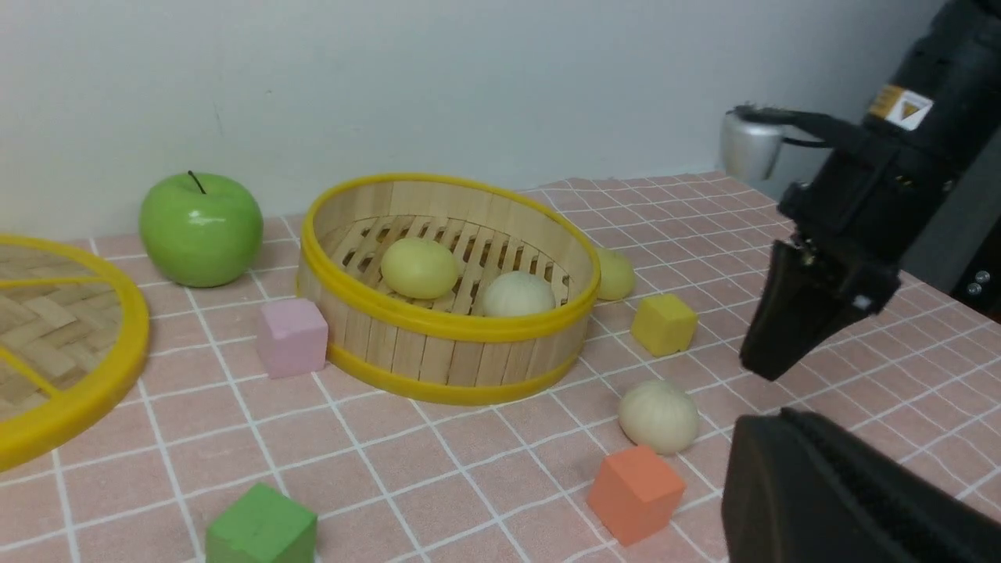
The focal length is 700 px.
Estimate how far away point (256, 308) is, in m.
0.484
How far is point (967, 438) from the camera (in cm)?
55.5
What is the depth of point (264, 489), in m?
0.320
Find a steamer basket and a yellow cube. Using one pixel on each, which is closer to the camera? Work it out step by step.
Steamer basket: at (439, 354), depth ≈ 43.5 cm
Yellow cube: at (665, 321), depth ≈ 54.7 cm
Depths: 43.5 < 54.7
Answer: steamer basket
